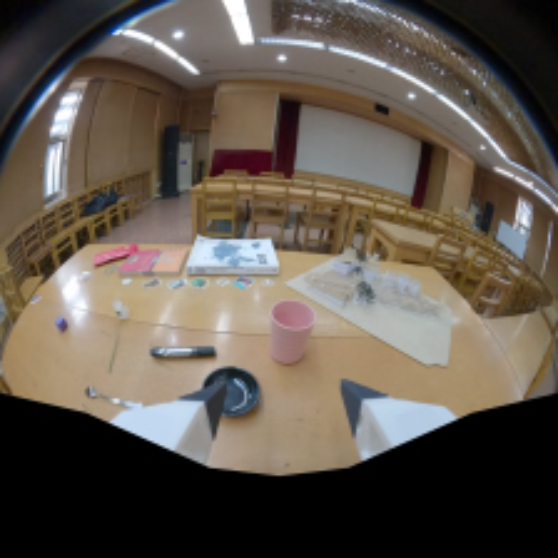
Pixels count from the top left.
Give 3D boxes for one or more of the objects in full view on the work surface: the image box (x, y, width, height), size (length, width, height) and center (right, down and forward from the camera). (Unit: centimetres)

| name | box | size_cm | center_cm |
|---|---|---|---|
| black round dish | [204, 366, 55, 50] | [8.7, 7.3, 2.5] | [-7.5, 18.4, 32.1] |
| black marker | [149, 346, 68, 13] | [12.9, 1.5, 2.0] | [-18.5, 14.4, 37.0] |
| pink cup | [272, 301, 44, 63] | [8.0, 7.7, 10.2] | [2.4, 10.3, 39.8] |

